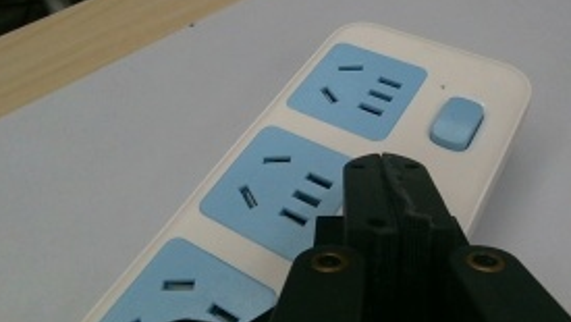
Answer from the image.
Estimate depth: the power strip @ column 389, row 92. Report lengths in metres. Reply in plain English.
Looking through the camera, the power strip @ column 389, row 92 is about 0.14 metres away.

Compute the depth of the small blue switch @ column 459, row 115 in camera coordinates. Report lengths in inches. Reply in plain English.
The camera sees the small blue switch @ column 459, row 115 at a depth of 5 inches.

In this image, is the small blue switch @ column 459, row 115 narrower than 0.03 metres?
Yes.

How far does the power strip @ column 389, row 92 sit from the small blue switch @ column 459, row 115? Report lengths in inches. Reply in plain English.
From the small blue switch @ column 459, row 115 to the power strip @ column 389, row 92 it is 1 inch.

